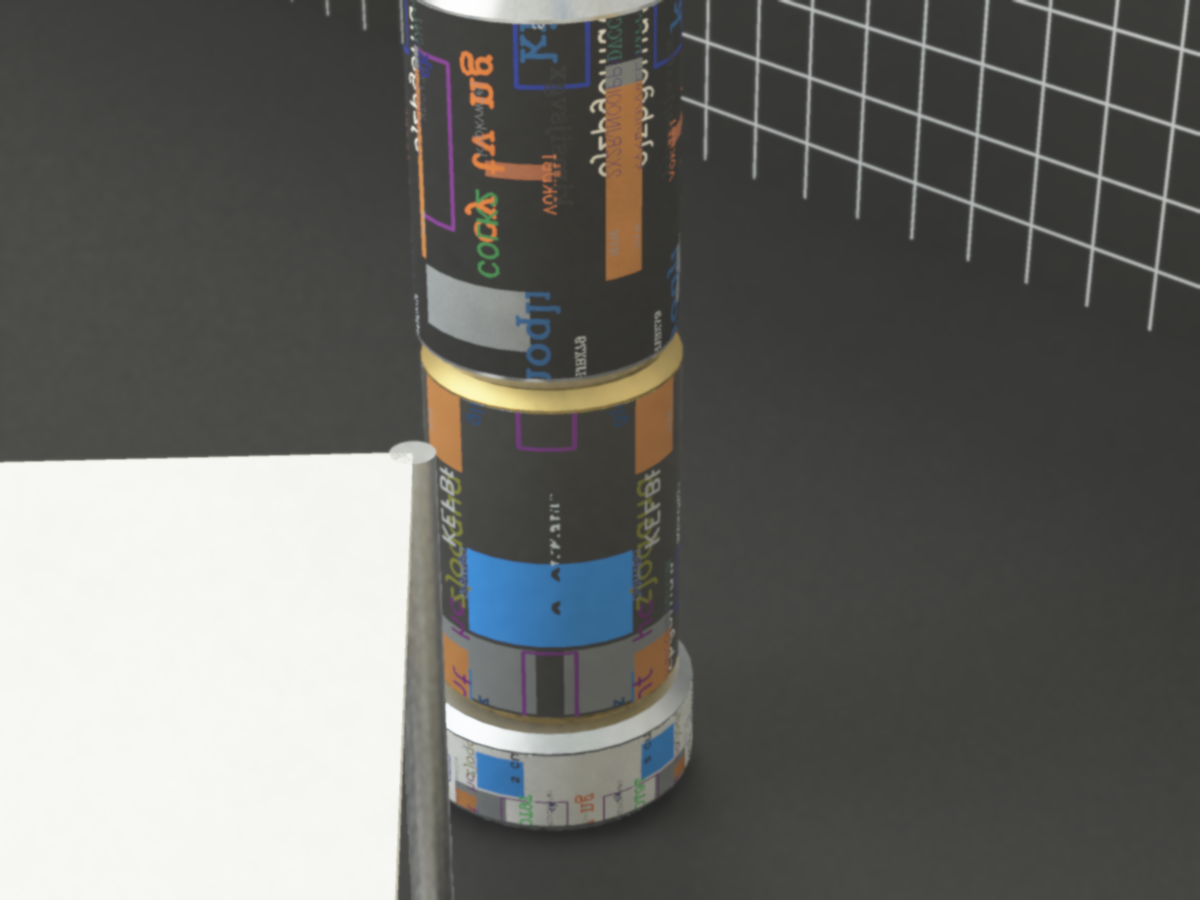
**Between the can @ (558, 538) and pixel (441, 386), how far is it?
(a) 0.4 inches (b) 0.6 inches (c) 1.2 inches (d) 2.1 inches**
(d) 2.1 inches

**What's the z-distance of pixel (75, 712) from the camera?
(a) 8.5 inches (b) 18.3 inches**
(b) 18.3 inches

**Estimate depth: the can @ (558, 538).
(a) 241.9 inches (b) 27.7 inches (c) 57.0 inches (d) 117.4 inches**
(b) 27.7 inches

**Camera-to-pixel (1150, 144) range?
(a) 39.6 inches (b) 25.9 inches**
(a) 39.6 inches

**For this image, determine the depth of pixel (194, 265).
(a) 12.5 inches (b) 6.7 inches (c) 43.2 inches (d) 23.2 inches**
(c) 43.2 inches

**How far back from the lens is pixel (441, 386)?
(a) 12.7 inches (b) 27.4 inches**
(b) 27.4 inches

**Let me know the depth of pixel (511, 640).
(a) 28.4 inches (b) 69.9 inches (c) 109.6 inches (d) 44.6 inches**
(a) 28.4 inches

